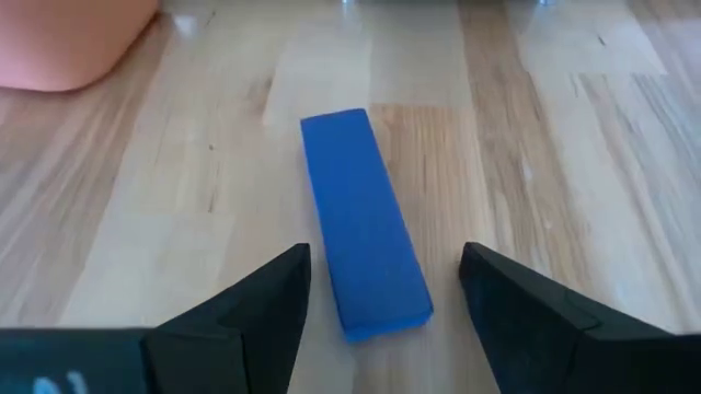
closer one? the spot at x=662, y=298 / the spot at x=490, y=146

The spot at x=662, y=298

What is the distance between the camera and the spot at x=521, y=372?

7.4cm

For the log: distance between the spot at x=490, y=146 and the spot at x=467, y=116?

1.8cm

What's the range from the camera to the spot at x=520, y=239?

11.9cm

Tell me the distance between the camera and the spot at x=454, y=65.

16.9cm

What's the distance from my viewpoint to the spot at x=467, y=116?

15.0cm

